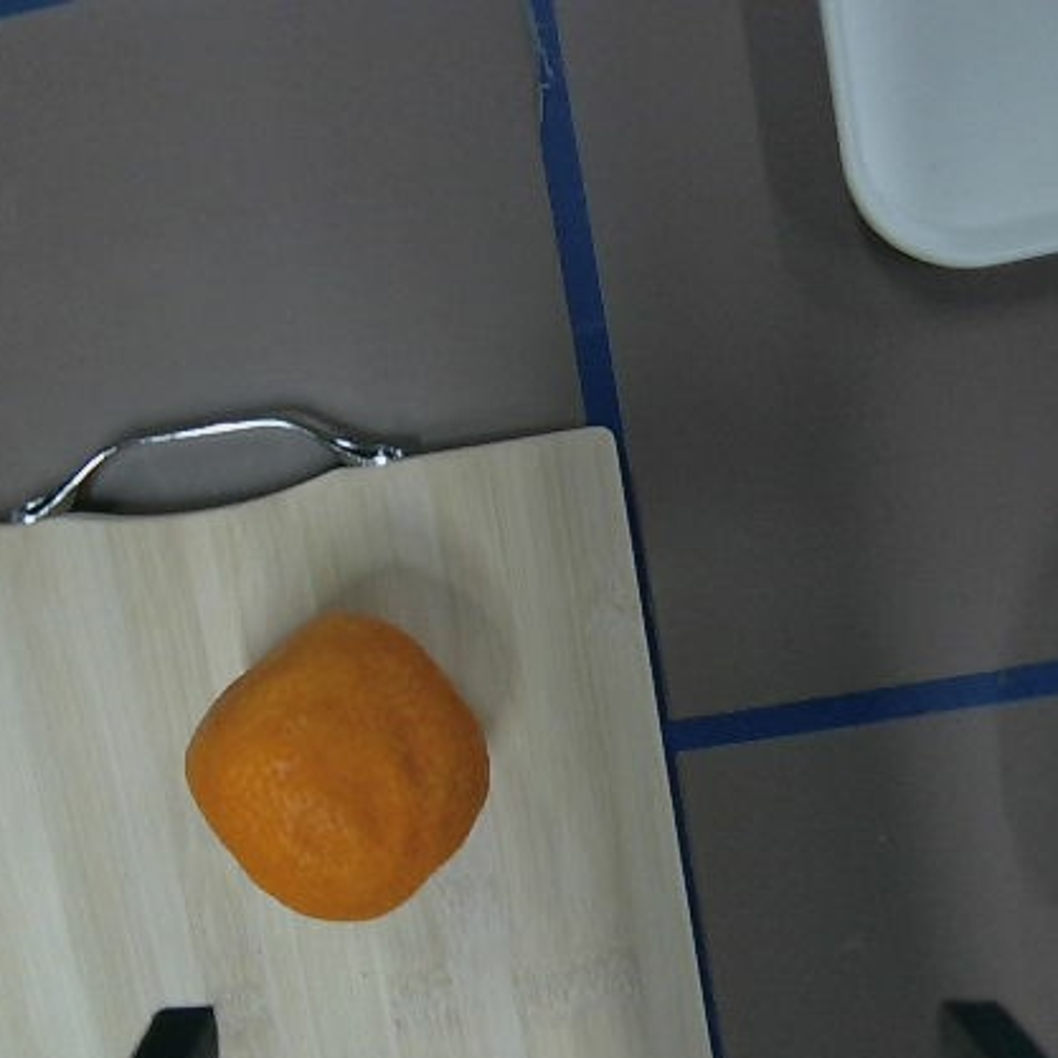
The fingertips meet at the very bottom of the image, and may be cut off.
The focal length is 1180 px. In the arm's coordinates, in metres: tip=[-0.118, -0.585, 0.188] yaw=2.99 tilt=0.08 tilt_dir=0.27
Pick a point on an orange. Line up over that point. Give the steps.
Orange: pixel (336, 762)
Going straight down, the gripper lands at: (570, 719)
Error right in the picture ≈ -0.054 m
Error up in the picture ≈ 0.007 m (measured in the arm's xy plane; from this camera angle, the point appears below the landing spot)
Picture right, in the arm's axes = (cos(yaw), sin(yaw)) = (cos(2.99), sin(2.99)) = (-0.989, 0.151)
Picture up, in the arm's axes = (-sin(yaw), cos(yaw)) = (-0.151, -0.989)
Move = error right × picture right + error up × picture up = -0.054 × (-0.989, 0.151) + 0.007 × (-0.151, -0.989) = (0.052, -0.015) m
Goal = tip + move = (-0.118, -0.585) + (0.052, -0.015) = (-0.066, -0.600) m
Distance to move = √(0.052² + (-0.015)²) = 0.054 m
Already lined up (within 0.02 m)? 0.054 ≥ 0.02, so no
